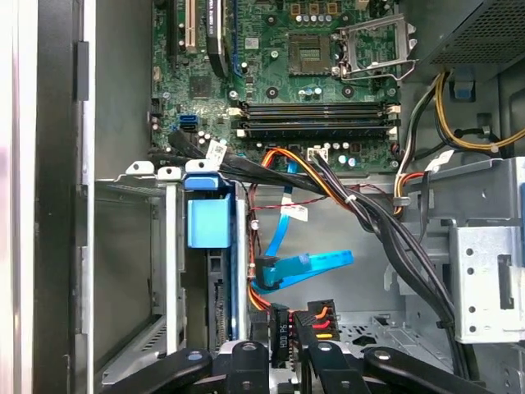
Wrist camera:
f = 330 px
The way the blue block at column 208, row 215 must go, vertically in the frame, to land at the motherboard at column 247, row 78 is up.
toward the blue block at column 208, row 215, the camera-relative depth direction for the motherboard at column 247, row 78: closer
